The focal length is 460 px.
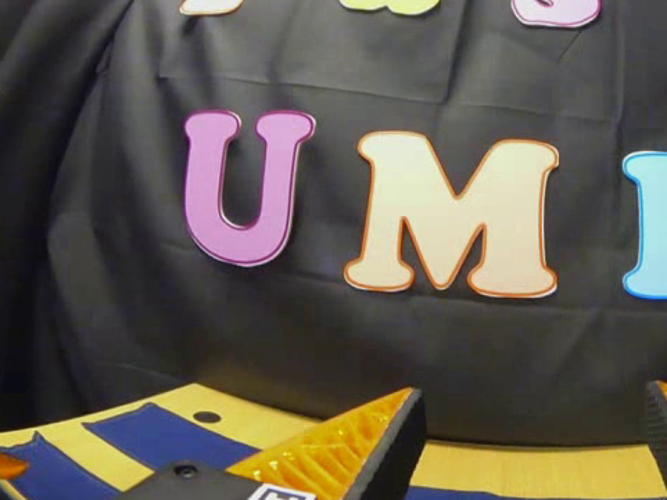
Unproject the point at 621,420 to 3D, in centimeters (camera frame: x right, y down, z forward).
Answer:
(46.3, 37.2, 61.7)

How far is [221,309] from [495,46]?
0.670 m

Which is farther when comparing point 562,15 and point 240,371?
point 240,371

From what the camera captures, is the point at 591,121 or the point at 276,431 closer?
the point at 591,121

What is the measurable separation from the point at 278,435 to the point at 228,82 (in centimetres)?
68.9

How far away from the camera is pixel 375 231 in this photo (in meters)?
0.649

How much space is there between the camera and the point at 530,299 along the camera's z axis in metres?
0.620

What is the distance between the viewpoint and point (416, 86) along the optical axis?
0.610 metres

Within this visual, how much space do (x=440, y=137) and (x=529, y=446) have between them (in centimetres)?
63.5

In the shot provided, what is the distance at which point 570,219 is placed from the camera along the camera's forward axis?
58.5 centimetres

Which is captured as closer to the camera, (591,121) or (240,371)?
(591,121)

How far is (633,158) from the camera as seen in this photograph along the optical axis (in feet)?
1.787

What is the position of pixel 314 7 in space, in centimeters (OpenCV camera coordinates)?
(-7.6, -45.1, 66.6)

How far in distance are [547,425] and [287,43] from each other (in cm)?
85.7

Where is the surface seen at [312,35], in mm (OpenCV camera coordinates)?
(-66, -384, 660)

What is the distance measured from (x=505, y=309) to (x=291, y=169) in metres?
0.404

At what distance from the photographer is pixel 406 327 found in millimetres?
686

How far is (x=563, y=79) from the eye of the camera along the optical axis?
55.6cm

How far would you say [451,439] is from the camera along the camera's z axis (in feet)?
2.401

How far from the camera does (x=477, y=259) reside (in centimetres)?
62.0

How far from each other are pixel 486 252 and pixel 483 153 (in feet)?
0.543
